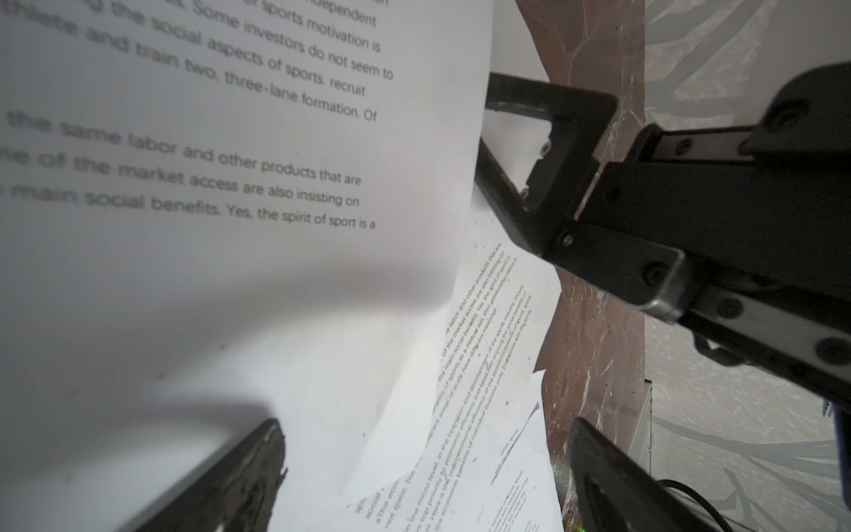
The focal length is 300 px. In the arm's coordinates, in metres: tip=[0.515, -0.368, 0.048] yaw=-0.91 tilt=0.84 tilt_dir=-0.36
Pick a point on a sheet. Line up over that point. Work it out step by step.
Sheet: at (237, 150)
Where the gripper would land: (362, 397)
Error right in the image ≈ -0.041 m
Error up in the image ≈ 0.081 m
Image right, in the arm's axes = (cos(yaw), sin(yaw)) = (cos(-0.91), sin(-0.91)) = (0.614, -0.790)
Image up, in the arm's axes = (-sin(yaw), cos(yaw)) = (0.790, 0.614)
Move = error right × image right + error up × image up = -0.041 × (0.614, -0.790) + 0.081 × (0.790, 0.614) = (0.039, 0.082) m
Target = tip + move = (0.515, -0.368) + (0.039, 0.082) = (0.554, -0.286) m
Length of the move = √(0.039² + 0.082²) = 0.091 m
Lined up before the move (within 0.02 m)? 0.091 ≥ 0.02, so no
